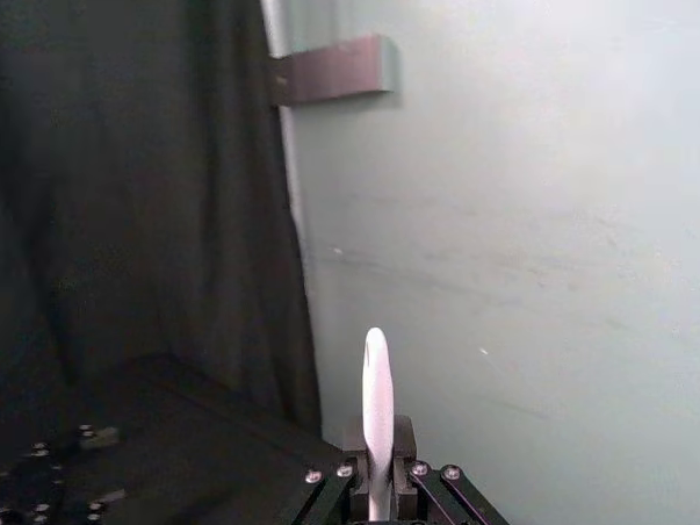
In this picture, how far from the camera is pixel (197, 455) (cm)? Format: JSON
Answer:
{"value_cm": 63.2}
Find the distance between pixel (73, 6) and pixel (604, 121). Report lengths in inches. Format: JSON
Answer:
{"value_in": 32.7}
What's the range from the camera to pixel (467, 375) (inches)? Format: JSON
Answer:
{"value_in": 32.6}
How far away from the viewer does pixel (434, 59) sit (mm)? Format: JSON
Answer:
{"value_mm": 713}
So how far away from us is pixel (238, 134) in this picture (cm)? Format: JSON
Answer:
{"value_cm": 91.8}
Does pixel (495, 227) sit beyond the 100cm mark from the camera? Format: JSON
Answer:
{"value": false}
